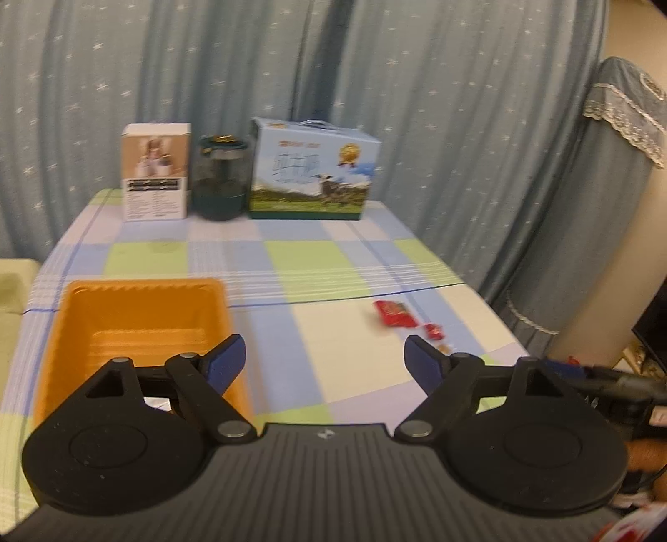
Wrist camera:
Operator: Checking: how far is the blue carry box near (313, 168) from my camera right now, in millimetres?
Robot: It's 647 mm away.
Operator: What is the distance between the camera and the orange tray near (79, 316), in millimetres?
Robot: It's about 293 mm away.
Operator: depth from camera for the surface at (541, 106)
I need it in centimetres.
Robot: 90.3 cm, roughly.
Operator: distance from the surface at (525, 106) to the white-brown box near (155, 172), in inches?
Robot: I'd say 50.7 in.
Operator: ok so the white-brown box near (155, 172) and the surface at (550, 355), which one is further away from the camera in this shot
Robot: That's the surface at (550, 355).
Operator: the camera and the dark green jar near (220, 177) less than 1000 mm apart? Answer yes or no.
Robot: yes
